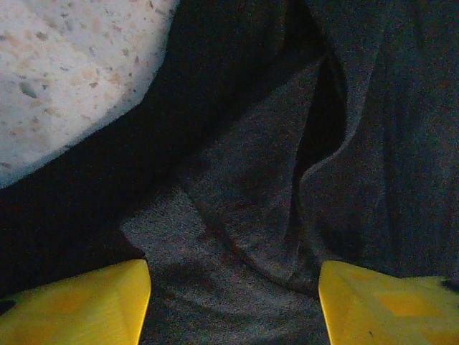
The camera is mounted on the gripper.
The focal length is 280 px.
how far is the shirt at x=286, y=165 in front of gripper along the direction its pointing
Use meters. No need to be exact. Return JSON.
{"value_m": 0.04}

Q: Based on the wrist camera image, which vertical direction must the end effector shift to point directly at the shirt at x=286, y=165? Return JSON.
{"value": "up"}

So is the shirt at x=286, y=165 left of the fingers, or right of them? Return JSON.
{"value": "right"}

